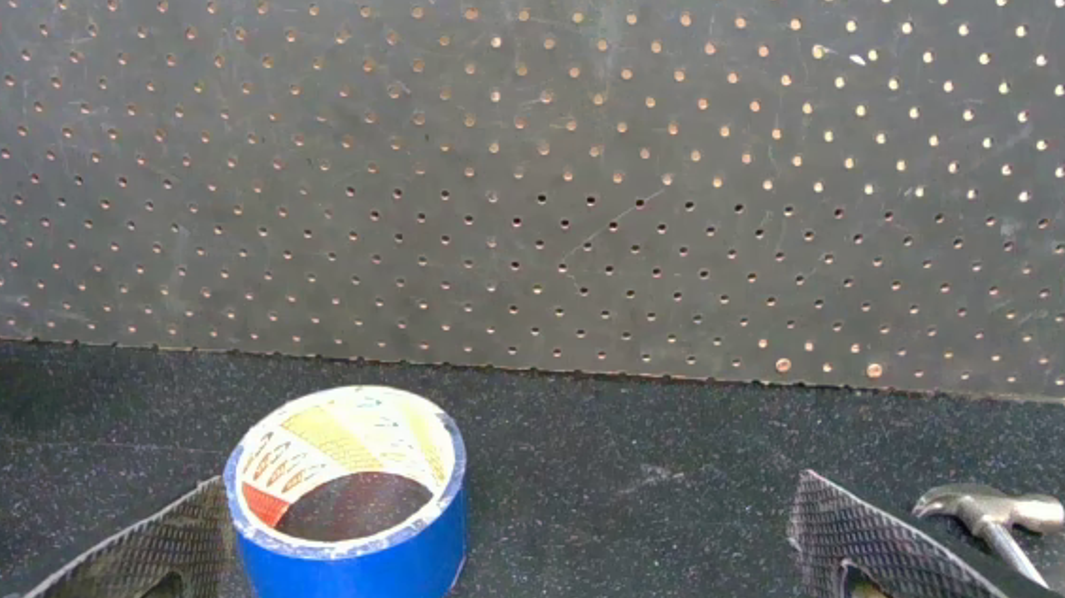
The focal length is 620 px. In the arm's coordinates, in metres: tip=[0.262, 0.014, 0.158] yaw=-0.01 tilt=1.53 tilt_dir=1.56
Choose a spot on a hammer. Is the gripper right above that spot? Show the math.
Hammer: at (988, 510)
Spot straight below the gripper: below the image
Offset right in the image ≈ 0.209 m
Offset up in the image ≈ 0.116 m
Image right, in the arm's axes = (cos(yaw), sin(yaw)) = (cos(-0.01), sin(-0.01)) = (1.000, -0.010)
Image up, in the arm's axes = (-sin(yaw), cos(yaw)) = (0.010, 1.000)
Move = offset right · image right + offset up · image up = 0.209 · (1.000, -0.010) + 0.116 · (0.010, 1.000) = (0.210, 0.114) m
Goal = tip + move = (0.262, 0.014) + (0.210, 0.114) = (0.472, 0.128) m
Distance to move = √(0.210² + 0.114²) = 0.239 m
Lined up (within 0.02 m)? 0.239 ≥ 0.02, so no
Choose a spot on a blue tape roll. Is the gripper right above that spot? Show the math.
Blue tape roll: at (374, 580)
Spot straight below the gripper: below the image
Offset right in the image ≈ -0.046 m
Offset up in the image ≈ 0.061 m
Image right, in the arm's axes = (cos(yaw), sin(yaw)) = (cos(-0.01), sin(-0.01)) = (1.000, -0.010)
Image up, in the arm's axes = (-sin(yaw), cos(yaw)) = (0.010, 1.000)
Move = offset right · image right + offset up · image up = -0.046 · (1.000, -0.010) + 0.061 · (0.010, 1.000) = (-0.045, 0.061) m
Goal = tip + move = (0.262, 0.014) + (-0.045, 0.061) = (0.217, 0.075) m
Distance to move = √((-0.045)² + 0.061²) = 0.076 m
Lined up (within 0.02 m)? 0.076 ≥ 0.02, so no
